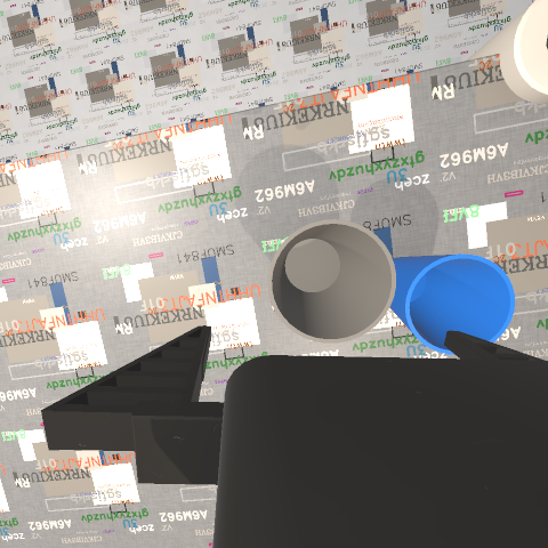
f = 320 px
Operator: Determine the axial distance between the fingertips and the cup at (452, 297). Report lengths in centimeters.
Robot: About 14.3 cm.
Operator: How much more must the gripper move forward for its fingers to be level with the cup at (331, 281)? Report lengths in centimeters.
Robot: About 19.4 cm.
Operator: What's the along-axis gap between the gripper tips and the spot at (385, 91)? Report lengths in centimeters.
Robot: About 22.2 cm.
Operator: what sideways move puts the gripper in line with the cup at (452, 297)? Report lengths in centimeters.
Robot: Right: 14.9 cm.
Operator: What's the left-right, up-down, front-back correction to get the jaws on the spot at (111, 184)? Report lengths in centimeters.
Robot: Left: 17.6 cm / up: 5.5 cm / forward: 23.6 cm.
